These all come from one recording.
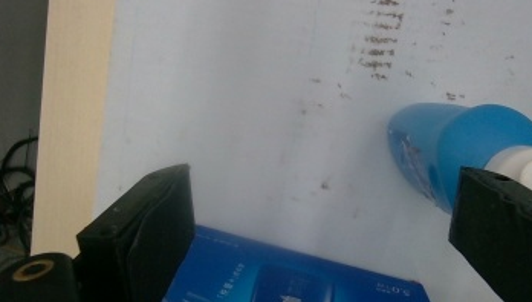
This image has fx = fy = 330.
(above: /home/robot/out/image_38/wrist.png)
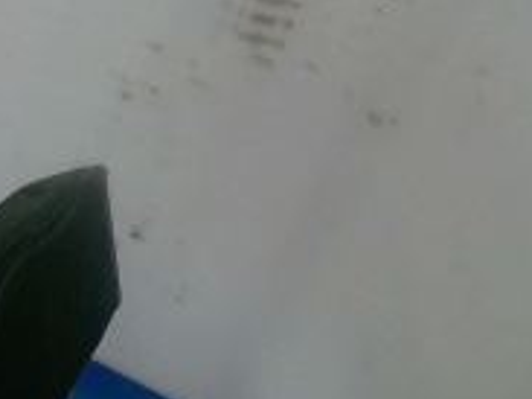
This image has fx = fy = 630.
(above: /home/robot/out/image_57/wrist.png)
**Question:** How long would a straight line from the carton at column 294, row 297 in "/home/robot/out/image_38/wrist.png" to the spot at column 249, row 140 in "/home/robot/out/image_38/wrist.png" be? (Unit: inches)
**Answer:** 6.1 inches

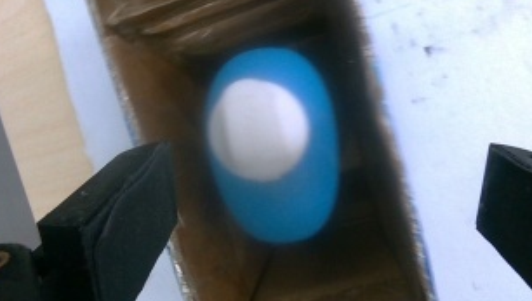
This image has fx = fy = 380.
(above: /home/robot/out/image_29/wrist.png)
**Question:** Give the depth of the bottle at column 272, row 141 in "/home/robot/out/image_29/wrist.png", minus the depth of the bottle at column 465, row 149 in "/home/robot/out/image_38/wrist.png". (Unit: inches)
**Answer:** -1.1 inches

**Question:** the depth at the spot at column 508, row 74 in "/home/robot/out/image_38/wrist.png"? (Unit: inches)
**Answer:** 11.2 inches

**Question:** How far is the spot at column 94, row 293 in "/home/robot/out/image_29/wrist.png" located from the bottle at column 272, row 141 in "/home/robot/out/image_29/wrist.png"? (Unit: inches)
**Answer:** 2.7 inches

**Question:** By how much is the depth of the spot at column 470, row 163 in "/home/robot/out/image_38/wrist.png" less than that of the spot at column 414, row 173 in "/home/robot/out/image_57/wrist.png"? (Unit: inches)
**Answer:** 7.1 inches

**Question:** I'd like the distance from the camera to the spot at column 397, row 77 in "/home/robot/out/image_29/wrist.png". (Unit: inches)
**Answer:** 11.7 inches

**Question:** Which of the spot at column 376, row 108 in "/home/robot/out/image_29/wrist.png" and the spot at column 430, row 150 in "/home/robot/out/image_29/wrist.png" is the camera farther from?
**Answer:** the spot at column 430, row 150 in "/home/robot/out/image_29/wrist.png"

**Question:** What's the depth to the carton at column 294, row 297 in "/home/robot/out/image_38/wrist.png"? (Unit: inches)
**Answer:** 10.0 inches

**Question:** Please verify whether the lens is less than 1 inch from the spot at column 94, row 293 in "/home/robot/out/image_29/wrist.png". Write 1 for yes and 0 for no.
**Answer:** 0

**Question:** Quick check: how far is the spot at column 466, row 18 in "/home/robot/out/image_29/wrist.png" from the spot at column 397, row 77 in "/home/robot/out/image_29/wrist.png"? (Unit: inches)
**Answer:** 2.8 inches

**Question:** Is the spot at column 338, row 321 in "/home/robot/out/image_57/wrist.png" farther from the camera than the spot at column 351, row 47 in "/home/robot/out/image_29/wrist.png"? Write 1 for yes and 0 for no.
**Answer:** 1

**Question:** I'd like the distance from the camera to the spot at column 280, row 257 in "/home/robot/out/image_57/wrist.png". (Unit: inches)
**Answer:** 13.5 inches

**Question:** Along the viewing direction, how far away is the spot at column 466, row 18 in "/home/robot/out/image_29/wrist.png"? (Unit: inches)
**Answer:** 11.3 inches

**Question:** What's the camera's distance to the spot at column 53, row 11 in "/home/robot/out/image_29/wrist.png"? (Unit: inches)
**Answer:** 13.6 inches

